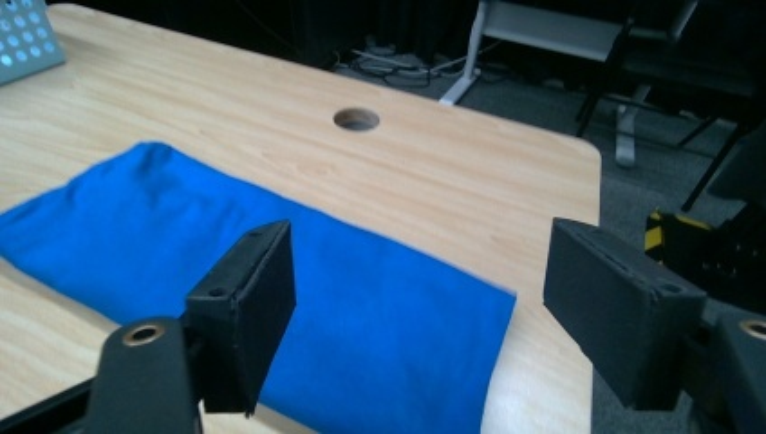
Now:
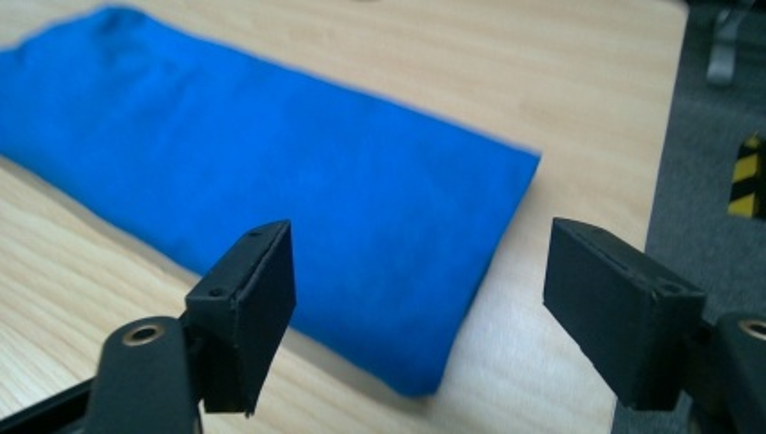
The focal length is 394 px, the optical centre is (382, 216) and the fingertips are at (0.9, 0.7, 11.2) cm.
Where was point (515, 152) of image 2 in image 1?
[498, 290]
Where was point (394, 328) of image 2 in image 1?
out of view
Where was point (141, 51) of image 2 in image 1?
[175, 184]
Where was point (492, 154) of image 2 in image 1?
[481, 291]
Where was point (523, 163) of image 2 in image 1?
[504, 301]
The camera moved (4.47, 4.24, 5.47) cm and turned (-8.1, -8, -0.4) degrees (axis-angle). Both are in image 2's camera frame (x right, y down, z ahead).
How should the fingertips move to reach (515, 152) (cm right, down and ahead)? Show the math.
Match in image 1: (498, 290)
Lens distortion: small
Without the rotation = (498, 290) rotated by (8.1, 8, 0.4) degrees = (558, 237)
Disparity in y = 237 - 152 = 85 px
Pixels from centre = 237 - 216 = 21 px
Depth = (focal length · move down - pixels from centre · move ahead) / disparity = (394 · 4.24 - 21 · 5.47) / 85 = (1670.56 - 114.87) / 85 = 1555.69 / 85 = 18.3 cm
Right of the camera = (x - centre x) · depth / focal length = (515 - 382) · 18.3 / 394 = 6.2 cm
Down from the camera = (y - centre y) · depth / focal length = (152 - 216) · 18.3 / 394 = -3.0 cm
Offset = (right, down, depth) - fingertips = (6.2, -3.0, 18.3) - (0.9, 0.7, 11.2) = (5.3, -3.7, 7.1) cm
Is that point where the fingertips would close? no
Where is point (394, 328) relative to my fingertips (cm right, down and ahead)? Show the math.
Match in image 1: out of view, so can't triangulate
Depth ≈ 14.9 cm
Right of the camera = (x - centre x) · depth / focal length = (394 - 382) · 14.9 / 394 = 0.5 cm
Down from the camera = (y - centre y) · depth / focal length = (328 - 216) · 14.9 / 394 = 4.2 cm
Offset = (right, down, depth) - fingertips = (0.5, 4.2, 14.9) - (0.9, 0.7, 11.2) = (-0.4, 3.5, 3.7) cm
Is that point where the fingertips would close? no
